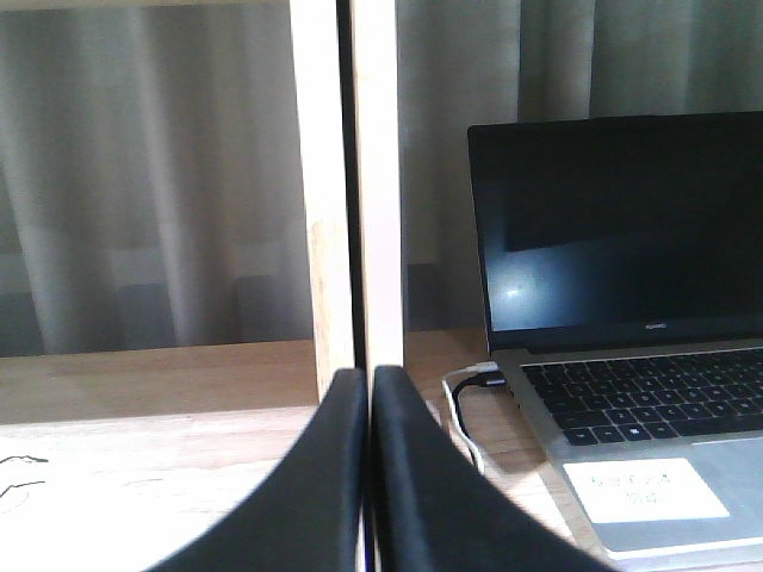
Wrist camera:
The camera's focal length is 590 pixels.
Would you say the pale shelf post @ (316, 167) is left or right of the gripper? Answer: Left, as far as I can tell.
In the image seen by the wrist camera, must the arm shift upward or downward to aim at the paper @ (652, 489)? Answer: Go down to aim at the paper @ (652, 489).
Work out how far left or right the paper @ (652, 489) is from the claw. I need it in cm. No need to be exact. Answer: Around 18 cm to the right.
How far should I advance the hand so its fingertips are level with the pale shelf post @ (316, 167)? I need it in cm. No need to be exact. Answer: I'd say 14 cm.
